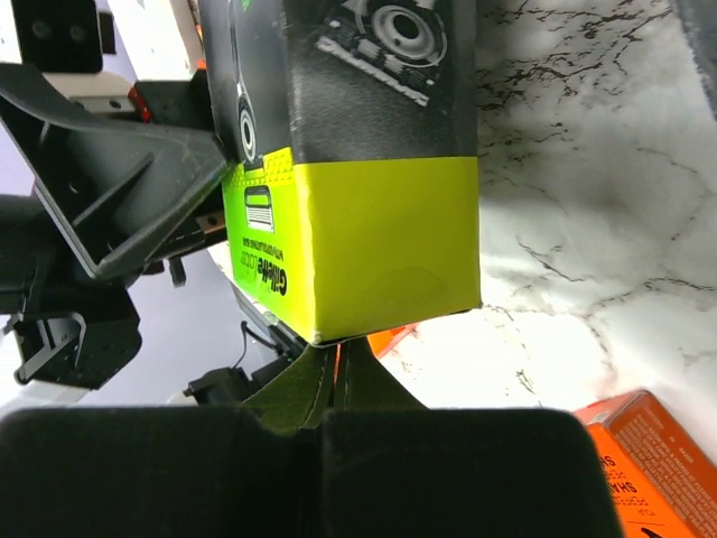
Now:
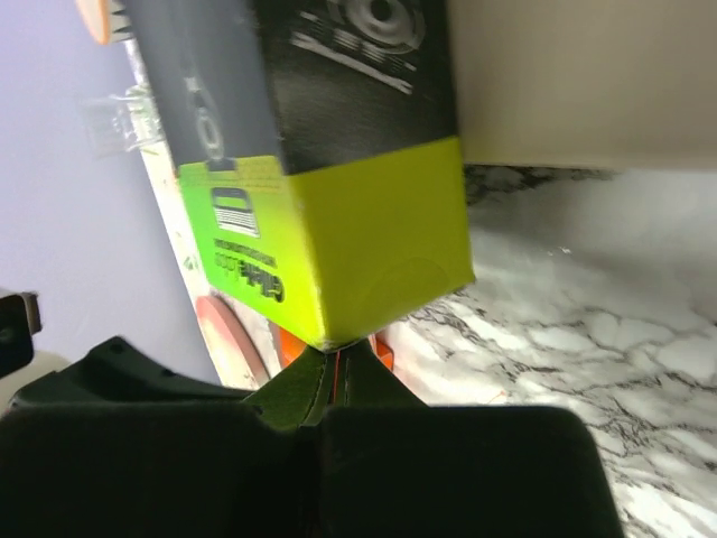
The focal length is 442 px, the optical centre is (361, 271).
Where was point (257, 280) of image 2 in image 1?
moved
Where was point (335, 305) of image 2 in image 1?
moved
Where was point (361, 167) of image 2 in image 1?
moved
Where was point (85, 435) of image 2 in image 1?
on the gripper
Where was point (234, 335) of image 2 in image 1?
hidden
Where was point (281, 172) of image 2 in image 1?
moved
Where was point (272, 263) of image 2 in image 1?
moved
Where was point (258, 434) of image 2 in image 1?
on the gripper
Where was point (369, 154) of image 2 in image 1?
moved
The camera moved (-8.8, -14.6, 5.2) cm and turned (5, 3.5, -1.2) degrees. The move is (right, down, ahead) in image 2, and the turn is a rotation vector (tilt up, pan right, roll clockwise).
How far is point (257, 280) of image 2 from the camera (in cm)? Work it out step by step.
Same point in image 1: it moved, so can't triangulate
Depth by eye ≈ 12.9 cm
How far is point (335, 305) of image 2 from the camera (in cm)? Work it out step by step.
Same point in image 1: it moved, so can't triangulate
Depth by eye ≈ 10.4 cm
